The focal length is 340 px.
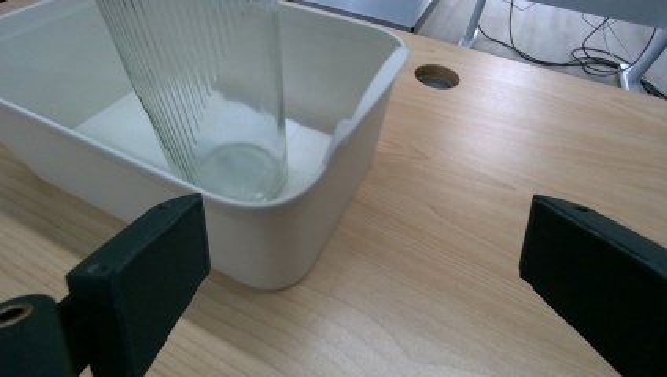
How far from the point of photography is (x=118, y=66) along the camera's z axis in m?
0.31

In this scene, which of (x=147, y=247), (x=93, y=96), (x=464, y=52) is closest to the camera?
(x=147, y=247)

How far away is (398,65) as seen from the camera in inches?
6.29

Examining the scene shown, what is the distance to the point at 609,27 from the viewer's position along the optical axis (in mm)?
2018

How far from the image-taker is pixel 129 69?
0.16 metres

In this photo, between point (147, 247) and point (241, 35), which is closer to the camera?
point (147, 247)

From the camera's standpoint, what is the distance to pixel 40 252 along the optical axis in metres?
0.22

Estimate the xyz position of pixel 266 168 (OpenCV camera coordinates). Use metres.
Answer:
(-0.042, -0.012, 0.216)

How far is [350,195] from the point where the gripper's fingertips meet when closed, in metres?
0.13

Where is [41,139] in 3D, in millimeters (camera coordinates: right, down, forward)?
(-156, -26, 182)

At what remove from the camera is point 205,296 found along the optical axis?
8.07 inches

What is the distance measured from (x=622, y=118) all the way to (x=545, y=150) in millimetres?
112

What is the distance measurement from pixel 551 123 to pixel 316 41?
0.795ft

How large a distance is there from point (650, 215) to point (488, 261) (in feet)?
0.48

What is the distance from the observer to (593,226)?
7.3 cm

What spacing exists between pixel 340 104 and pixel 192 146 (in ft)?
0.48

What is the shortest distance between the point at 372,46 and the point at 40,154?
22.5cm

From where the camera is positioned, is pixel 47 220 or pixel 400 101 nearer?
pixel 47 220

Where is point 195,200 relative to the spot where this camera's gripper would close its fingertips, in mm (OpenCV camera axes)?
(-42, -4, -29)

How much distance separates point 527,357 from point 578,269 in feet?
0.49

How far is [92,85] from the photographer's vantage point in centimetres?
29.6

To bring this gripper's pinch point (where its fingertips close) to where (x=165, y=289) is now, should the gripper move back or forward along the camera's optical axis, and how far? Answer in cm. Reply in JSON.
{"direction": "back", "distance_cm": 4.1}

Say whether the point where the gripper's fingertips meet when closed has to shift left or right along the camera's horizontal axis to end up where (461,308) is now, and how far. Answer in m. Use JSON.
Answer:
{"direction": "right", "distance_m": 0.070}

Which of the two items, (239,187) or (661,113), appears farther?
(661,113)

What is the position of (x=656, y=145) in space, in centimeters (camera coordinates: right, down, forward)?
(30.3, -4.0, 31.9)

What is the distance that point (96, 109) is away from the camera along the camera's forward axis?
306 millimetres

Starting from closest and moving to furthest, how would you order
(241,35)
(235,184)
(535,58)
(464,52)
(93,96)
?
(241,35)
(235,184)
(93,96)
(464,52)
(535,58)
